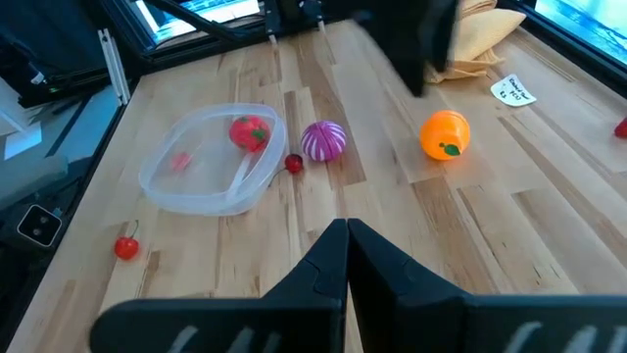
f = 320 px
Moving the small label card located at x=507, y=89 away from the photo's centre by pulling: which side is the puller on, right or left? Right
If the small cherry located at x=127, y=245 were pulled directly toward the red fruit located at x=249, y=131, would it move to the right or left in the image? Right
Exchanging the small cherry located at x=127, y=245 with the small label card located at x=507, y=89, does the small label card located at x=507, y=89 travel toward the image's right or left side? Left
